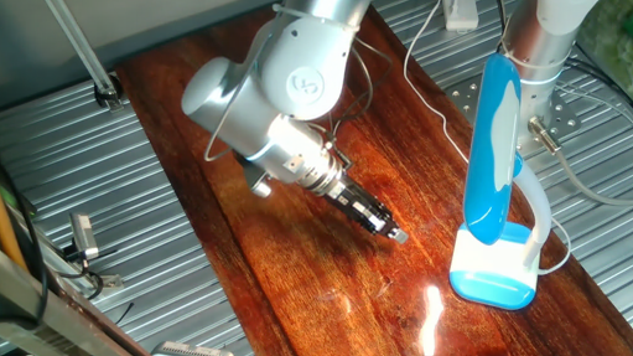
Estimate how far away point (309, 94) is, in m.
0.68
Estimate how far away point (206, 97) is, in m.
0.76
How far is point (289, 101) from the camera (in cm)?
68.2
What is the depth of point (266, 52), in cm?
69.3
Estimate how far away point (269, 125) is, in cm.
80.6
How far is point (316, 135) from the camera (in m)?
0.87
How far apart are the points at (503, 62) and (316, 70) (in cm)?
53.3
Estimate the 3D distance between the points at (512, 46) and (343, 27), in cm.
47.6
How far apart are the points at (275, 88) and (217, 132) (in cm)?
16.6
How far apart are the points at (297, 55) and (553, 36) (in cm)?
51.1
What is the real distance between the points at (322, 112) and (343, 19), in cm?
11.3
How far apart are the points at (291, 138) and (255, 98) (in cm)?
8.7
